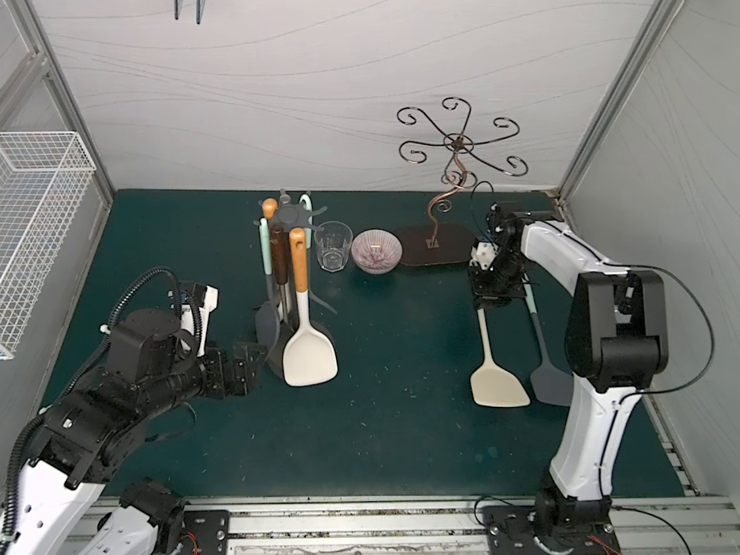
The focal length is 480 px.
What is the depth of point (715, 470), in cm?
81.9
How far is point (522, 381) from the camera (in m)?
0.903
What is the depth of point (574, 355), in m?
0.588
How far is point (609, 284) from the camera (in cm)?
55.9
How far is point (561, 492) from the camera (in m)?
0.655
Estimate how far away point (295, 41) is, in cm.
95.4
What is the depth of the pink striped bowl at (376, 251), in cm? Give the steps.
Opposite edges: (359, 234), (394, 268)
True span ≈ 11.0 cm
Span in pixels = √((394 − 359)² + (268 − 234)²) = 49 px
Depth = focal length × true span ÷ span in pixels = 480 × 11.0 ÷ 49 = 107.8 cm
